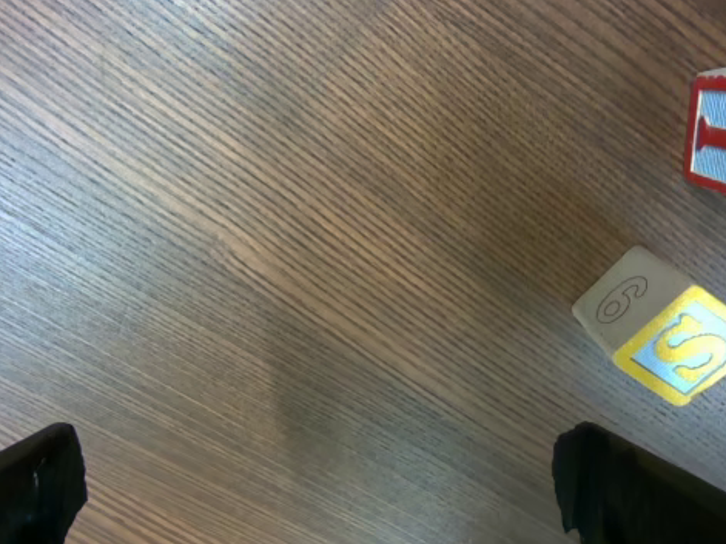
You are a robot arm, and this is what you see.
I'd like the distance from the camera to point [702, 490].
7.0 centimetres from the camera.
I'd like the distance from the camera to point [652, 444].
19.5 centimetres from the camera.
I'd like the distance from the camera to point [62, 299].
17.2 centimetres from the camera.
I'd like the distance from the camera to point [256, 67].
14.3 centimetres from the camera.
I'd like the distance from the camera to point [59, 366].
18.4 centimetres from the camera.
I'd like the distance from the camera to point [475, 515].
21.1 centimetres from the camera.
